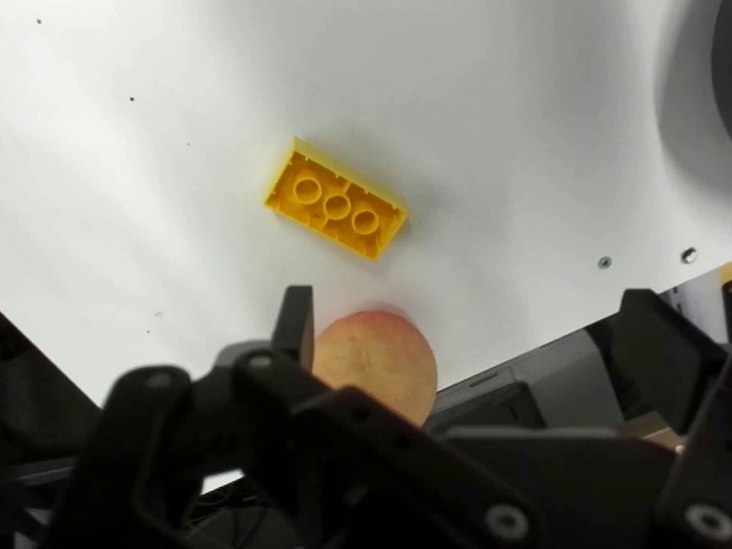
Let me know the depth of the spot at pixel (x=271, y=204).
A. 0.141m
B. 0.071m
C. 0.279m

C

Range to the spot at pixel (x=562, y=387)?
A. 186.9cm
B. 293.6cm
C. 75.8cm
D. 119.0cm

D

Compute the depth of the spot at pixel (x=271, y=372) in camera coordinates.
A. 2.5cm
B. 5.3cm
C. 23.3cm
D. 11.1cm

D

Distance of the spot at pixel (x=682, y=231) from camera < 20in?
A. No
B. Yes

B

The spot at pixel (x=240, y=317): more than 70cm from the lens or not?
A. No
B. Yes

A

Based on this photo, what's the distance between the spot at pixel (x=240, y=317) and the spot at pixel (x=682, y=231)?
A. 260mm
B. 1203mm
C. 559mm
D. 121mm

A

